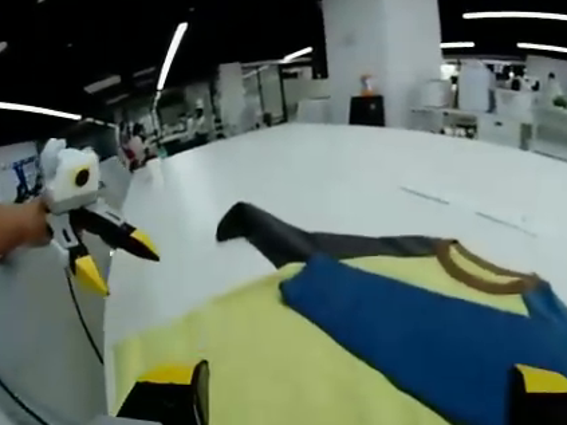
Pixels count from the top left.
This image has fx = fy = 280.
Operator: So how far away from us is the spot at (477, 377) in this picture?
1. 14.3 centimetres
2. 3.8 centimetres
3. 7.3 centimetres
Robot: 1. 14.3 centimetres
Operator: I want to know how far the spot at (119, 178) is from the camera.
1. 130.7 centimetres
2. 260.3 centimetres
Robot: 1. 130.7 centimetres
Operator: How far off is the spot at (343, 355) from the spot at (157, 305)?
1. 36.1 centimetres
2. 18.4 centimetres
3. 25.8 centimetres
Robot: 3. 25.8 centimetres
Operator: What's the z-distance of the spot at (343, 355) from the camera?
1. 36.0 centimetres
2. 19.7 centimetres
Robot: 2. 19.7 centimetres
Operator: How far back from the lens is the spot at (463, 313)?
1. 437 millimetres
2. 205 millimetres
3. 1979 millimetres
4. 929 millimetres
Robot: 2. 205 millimetres
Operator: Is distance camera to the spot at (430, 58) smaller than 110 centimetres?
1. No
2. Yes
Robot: 1. No
